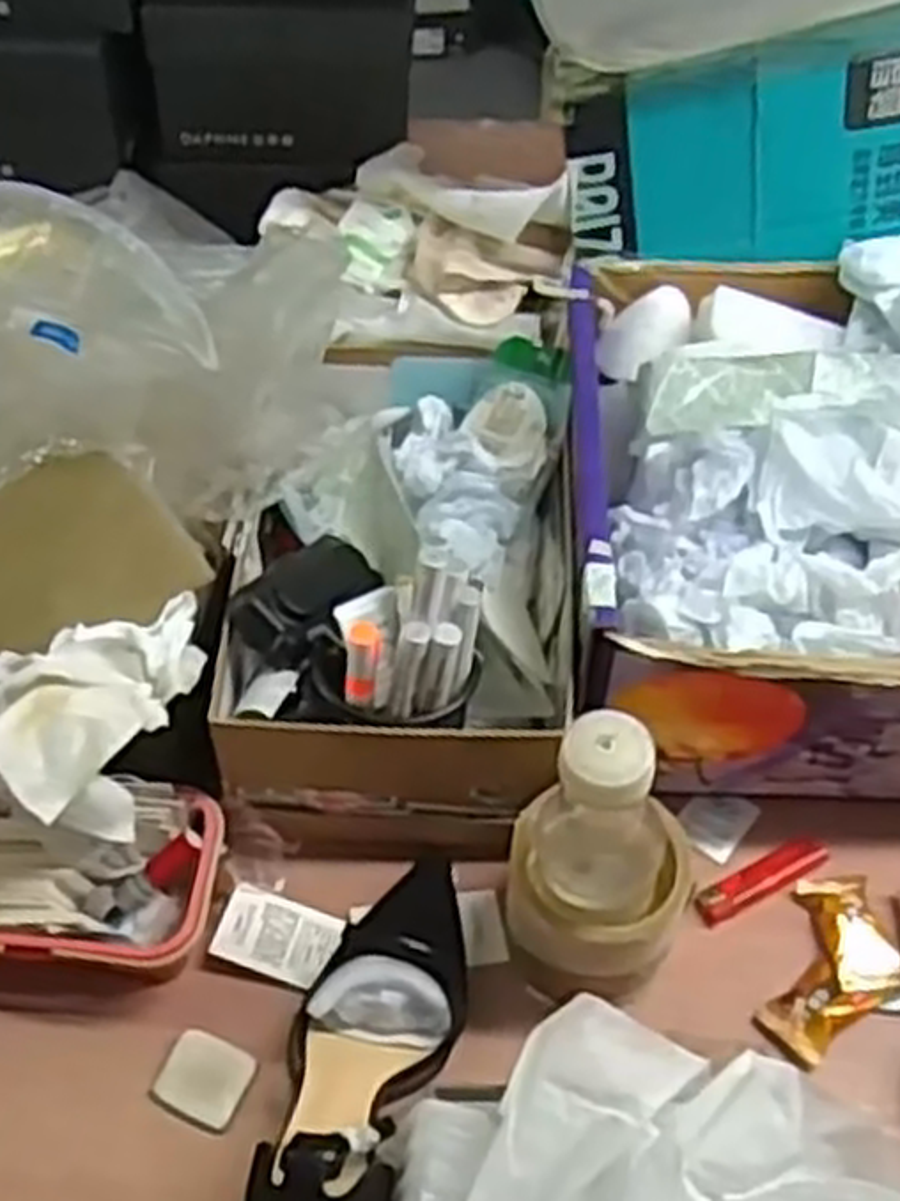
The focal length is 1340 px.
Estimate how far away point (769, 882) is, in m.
0.719
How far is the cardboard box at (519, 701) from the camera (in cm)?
77.9
